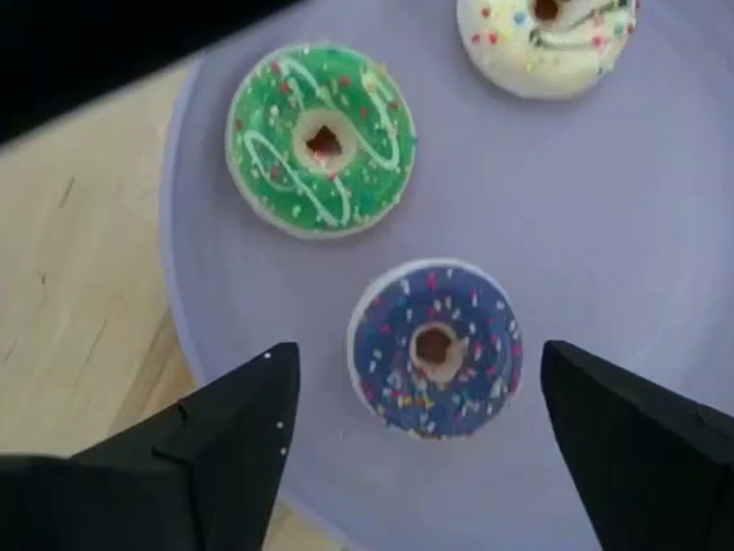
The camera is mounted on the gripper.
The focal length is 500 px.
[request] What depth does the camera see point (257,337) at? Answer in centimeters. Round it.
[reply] 13 cm
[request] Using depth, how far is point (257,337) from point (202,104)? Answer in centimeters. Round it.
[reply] 6 cm
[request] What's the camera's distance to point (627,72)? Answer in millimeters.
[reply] 149 mm
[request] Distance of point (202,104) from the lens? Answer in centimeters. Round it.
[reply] 12 cm
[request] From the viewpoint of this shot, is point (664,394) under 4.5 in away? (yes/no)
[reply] Yes
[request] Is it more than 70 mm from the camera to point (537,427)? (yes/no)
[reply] Yes
